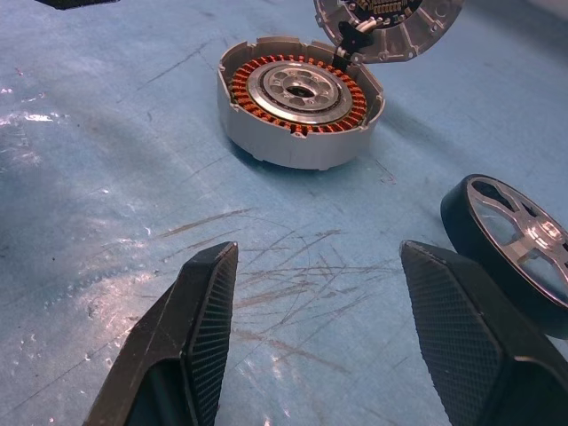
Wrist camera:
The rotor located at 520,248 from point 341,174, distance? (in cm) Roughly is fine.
roughly 9 cm
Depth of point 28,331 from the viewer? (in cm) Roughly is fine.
roughly 13 cm
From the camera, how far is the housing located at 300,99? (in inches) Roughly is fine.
roughly 8 in
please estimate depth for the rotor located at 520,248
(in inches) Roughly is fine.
roughly 6 in
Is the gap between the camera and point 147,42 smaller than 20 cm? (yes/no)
no
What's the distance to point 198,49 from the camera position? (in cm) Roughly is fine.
roughly 26 cm
